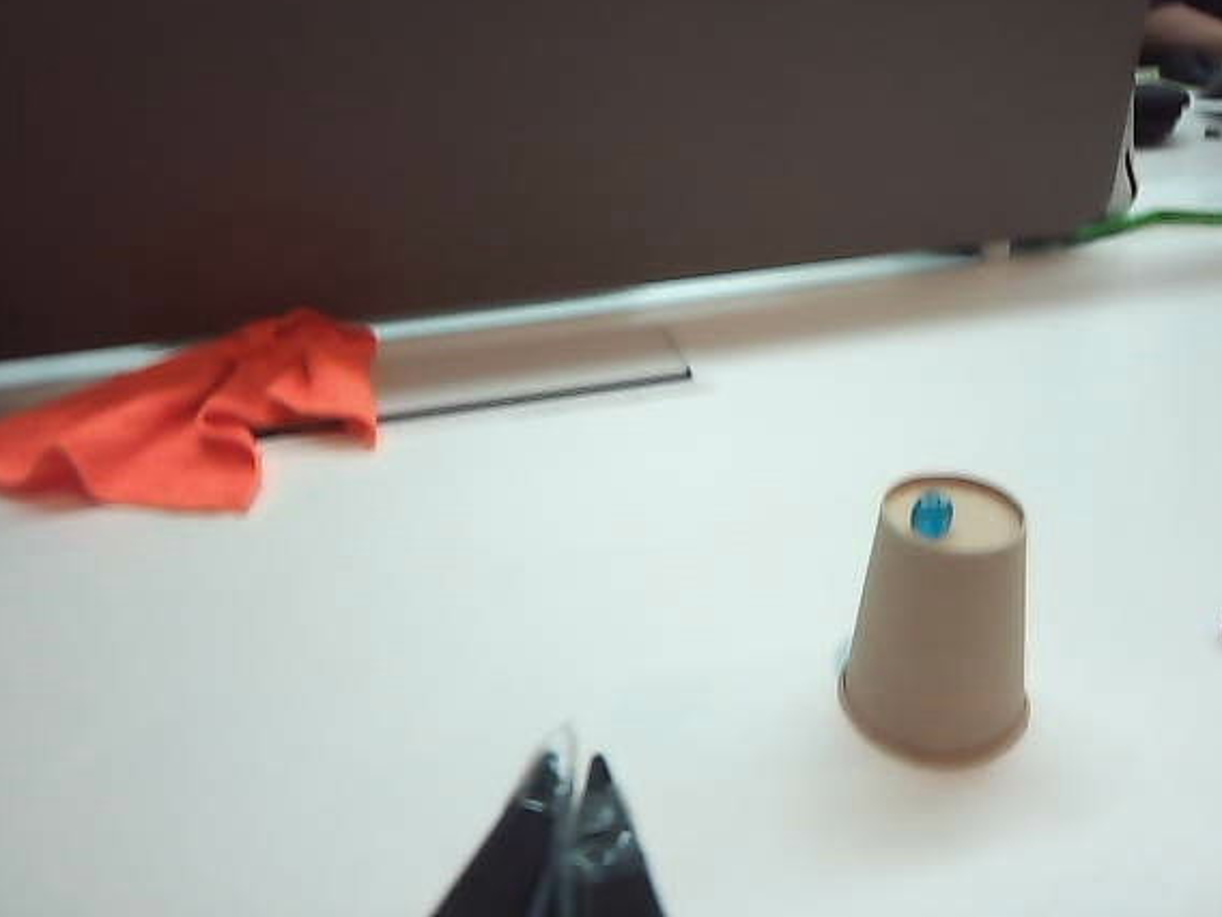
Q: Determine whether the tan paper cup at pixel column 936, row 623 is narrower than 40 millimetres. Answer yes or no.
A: no
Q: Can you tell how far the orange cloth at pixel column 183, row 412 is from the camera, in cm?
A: about 62.2 centimetres
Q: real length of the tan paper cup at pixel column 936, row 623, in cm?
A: about 11.0 centimetres
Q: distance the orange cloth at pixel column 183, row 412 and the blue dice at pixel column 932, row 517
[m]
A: about 0.482 metres
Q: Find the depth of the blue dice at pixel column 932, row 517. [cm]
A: about 36.1 centimetres
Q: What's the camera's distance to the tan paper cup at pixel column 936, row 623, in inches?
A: about 14.0 inches
